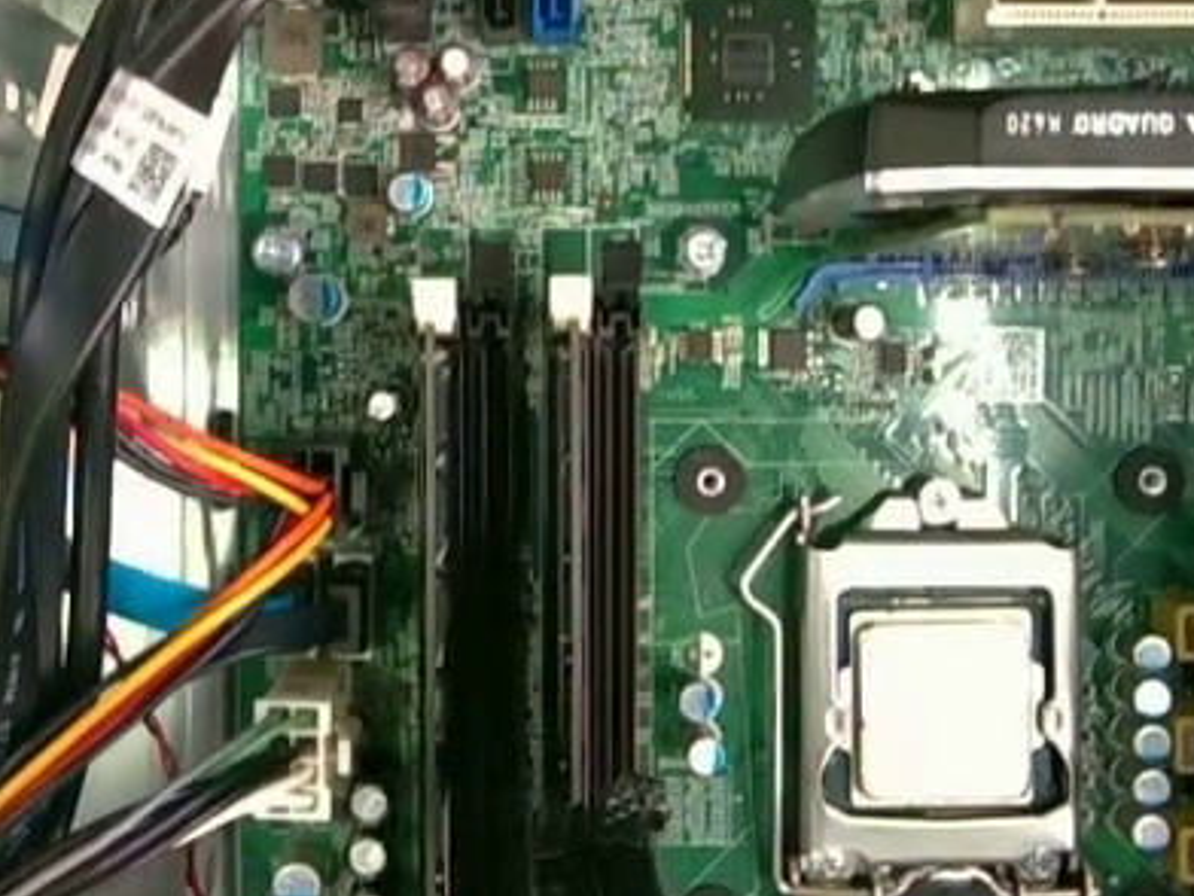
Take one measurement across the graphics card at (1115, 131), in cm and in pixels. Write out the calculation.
Actual size ≈ 1.2 cm
Edges: (1114, 92), (1118, 199)
Size in pixels = sqrt((1118 - 1114)^2 + (199 - 92)^2) = 107 px
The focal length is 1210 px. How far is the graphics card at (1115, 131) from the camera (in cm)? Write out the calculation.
Depth = focal length * actual size / size in pixels = 1210 * 1.2 / 107 = 13.6 cm
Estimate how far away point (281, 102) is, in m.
0.20
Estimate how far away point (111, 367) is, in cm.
14.9
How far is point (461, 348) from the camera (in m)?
0.19
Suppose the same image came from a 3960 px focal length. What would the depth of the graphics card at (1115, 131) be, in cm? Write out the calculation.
Depth = focal length * actual size / size in pixels = 3960 * 1.2 / 107 = 44.4 cm
